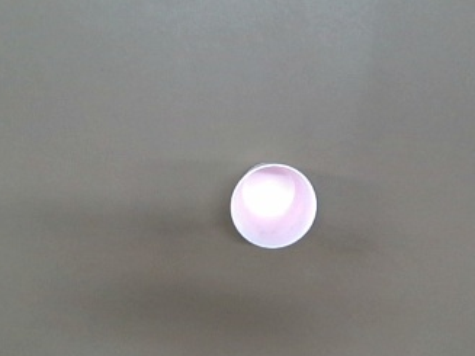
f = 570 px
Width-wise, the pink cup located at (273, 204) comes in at 8.4 centimeters.
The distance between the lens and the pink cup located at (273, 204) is 58.0 centimeters.
